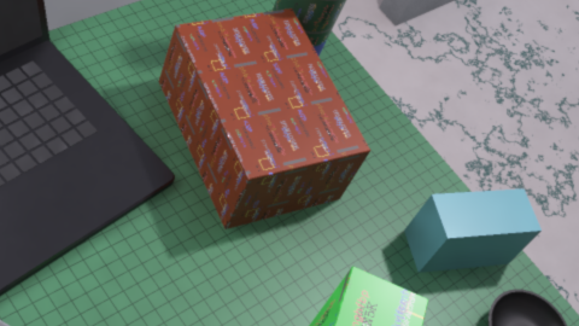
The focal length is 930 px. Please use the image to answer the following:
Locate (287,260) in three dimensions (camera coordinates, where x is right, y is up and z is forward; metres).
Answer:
(-0.002, -0.102, 0.984)

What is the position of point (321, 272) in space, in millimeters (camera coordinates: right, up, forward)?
(34, -115, 987)

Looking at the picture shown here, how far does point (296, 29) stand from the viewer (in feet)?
3.397

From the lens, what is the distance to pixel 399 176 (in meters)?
1.091

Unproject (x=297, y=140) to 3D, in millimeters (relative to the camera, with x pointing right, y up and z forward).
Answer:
(8, 23, 948)

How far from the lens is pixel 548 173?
2362mm

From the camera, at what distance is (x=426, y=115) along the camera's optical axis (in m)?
2.350

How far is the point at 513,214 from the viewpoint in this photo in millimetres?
1007

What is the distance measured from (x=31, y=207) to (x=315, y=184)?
0.286 metres

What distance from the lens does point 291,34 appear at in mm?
1029

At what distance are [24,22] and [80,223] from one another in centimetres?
23.7

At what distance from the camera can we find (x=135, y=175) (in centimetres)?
97.2

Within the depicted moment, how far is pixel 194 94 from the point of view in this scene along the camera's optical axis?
979mm

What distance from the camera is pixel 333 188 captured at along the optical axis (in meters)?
1.014
